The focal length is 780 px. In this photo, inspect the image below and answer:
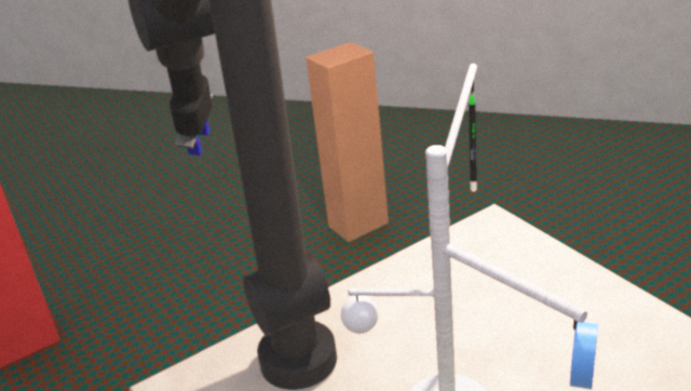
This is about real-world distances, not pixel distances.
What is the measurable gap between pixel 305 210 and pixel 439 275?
216.0cm

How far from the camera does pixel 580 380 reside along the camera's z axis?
67.1 centimetres

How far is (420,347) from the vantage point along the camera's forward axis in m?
1.015

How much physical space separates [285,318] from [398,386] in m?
0.168

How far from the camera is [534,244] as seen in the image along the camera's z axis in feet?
3.853

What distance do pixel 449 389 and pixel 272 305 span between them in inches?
8.76

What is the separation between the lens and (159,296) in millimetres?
2588

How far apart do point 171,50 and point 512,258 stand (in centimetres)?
56.8

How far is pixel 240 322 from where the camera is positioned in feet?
7.994

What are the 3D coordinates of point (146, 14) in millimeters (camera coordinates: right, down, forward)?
(-223, -202, 878)

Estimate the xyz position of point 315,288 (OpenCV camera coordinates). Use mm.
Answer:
(-35, 110, 926)

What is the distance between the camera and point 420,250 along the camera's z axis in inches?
46.94

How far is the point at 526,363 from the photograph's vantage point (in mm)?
971

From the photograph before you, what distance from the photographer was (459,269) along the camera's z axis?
114.2cm
